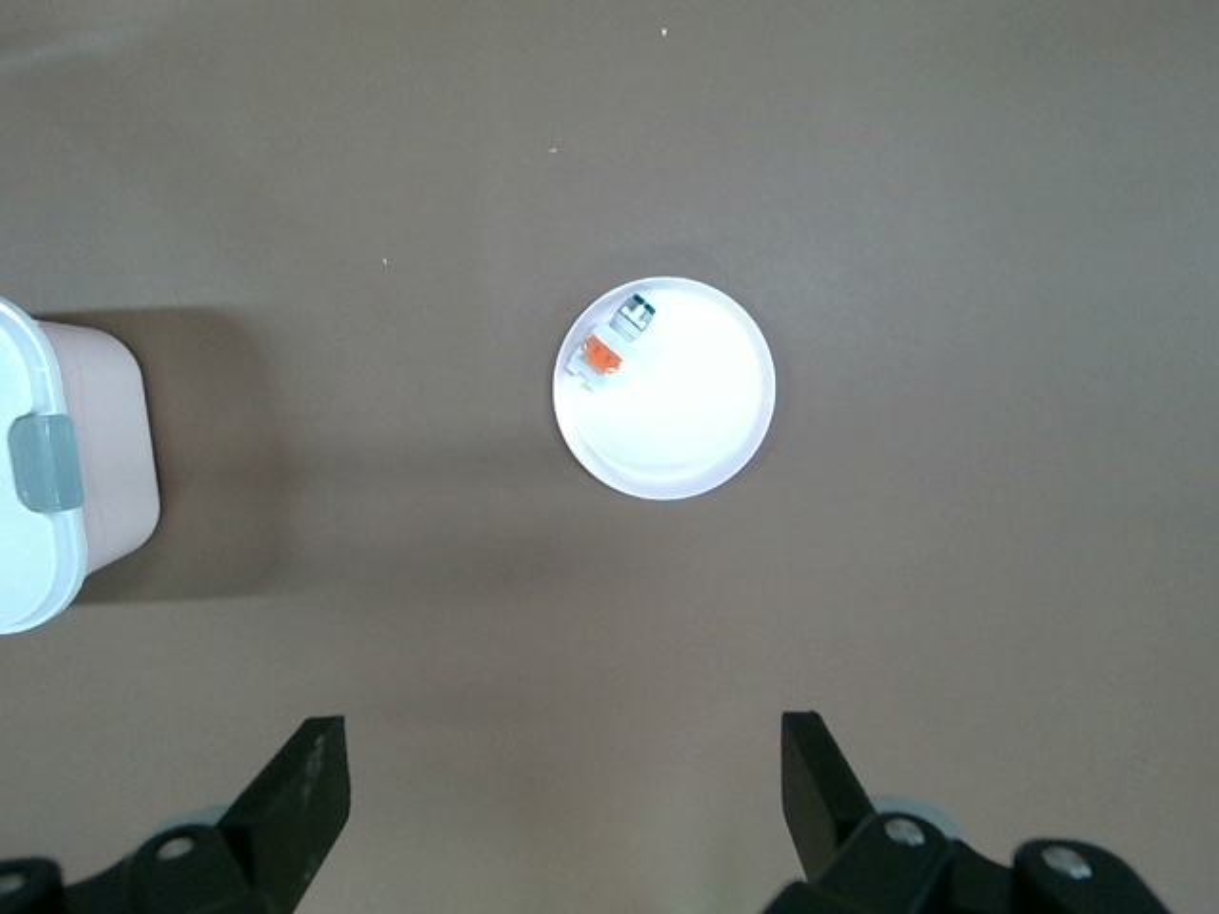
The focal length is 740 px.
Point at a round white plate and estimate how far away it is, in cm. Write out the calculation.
Location: (679, 419)
Edges: (553, 388), (774, 388)
Apparent size = 774 − 553 = 221 px
Physical size ≈ 18.4 cm
Depth = focal length × physical size / apparent size = 740 × 18.4 / 221 = 61.6 cm
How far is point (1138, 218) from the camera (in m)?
0.600
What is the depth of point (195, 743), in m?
0.683
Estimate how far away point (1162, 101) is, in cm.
58.7
